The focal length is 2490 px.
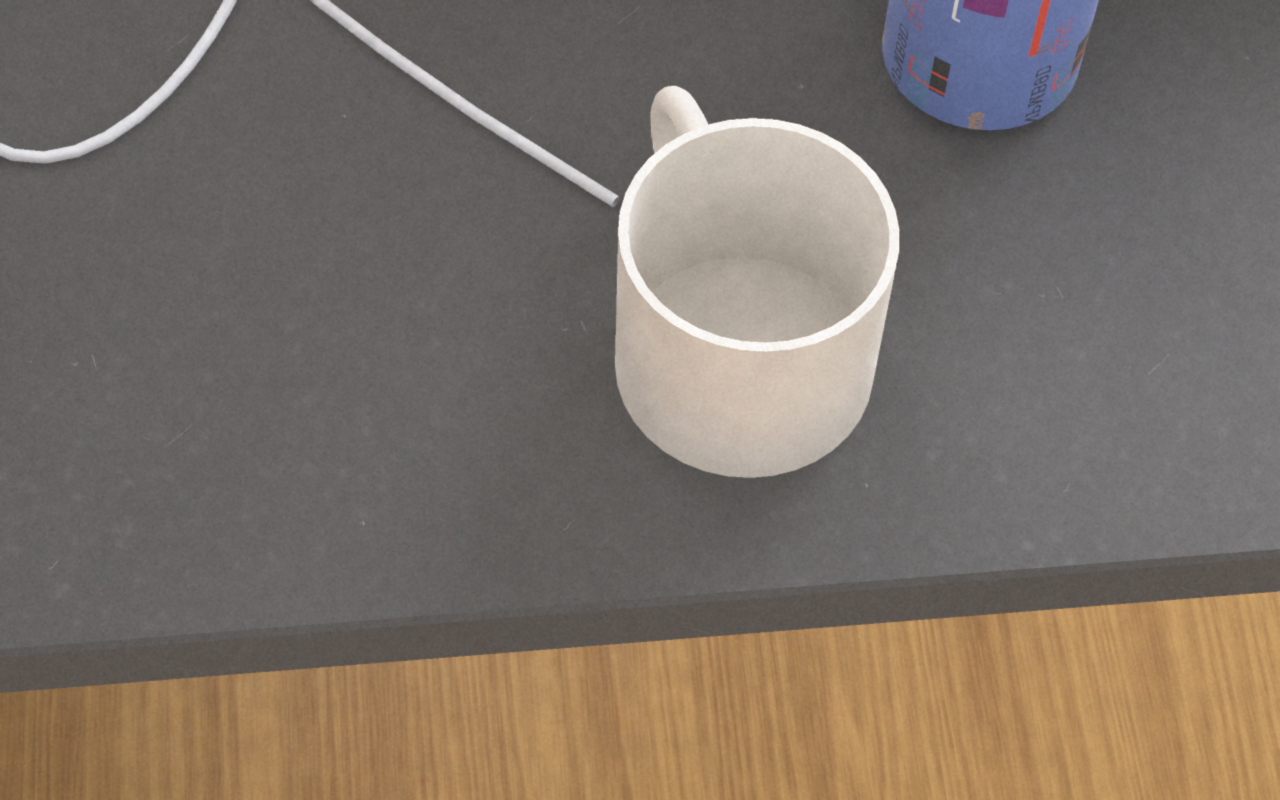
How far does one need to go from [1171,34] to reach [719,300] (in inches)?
8.09

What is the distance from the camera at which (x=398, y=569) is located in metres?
0.791

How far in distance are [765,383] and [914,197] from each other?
5.50 inches

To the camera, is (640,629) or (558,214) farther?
(558,214)

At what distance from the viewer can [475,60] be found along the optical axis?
895 mm

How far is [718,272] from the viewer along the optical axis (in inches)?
33.30

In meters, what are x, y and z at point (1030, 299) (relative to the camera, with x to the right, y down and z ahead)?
(0.133, -0.034, 0.848)

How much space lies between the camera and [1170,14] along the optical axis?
913 millimetres

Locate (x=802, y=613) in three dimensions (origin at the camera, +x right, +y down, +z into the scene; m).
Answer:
(0.052, 0.069, 0.804)

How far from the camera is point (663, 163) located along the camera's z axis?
30.75 inches

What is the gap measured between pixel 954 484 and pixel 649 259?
12.4 centimetres

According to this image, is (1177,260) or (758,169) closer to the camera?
(758,169)

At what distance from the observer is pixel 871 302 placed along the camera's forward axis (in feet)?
2.469

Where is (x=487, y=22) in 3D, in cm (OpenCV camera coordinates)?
(-5.5, -13.7, 90.4)

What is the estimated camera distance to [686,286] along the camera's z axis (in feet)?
2.765

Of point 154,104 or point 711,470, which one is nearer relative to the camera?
point 711,470

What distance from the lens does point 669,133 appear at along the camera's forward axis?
830 millimetres

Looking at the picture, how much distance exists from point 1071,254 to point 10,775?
105.1cm

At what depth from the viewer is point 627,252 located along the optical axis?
76.0 cm

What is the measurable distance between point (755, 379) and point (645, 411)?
0.194 ft

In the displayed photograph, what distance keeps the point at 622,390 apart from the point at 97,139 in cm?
20.9
